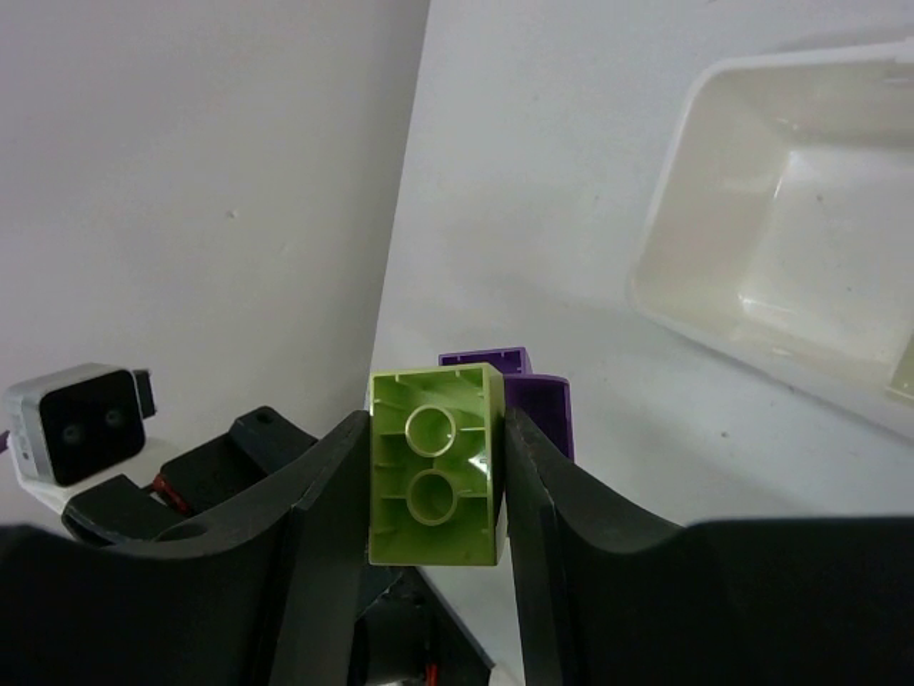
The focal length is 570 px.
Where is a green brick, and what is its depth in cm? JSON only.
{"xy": [439, 415], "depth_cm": 13.7}
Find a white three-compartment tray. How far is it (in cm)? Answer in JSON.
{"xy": [776, 260], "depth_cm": 23.8}
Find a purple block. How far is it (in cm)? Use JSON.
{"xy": [511, 360], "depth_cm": 19.4}
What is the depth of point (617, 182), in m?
0.330
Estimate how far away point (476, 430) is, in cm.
13.3
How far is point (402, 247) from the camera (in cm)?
61.2
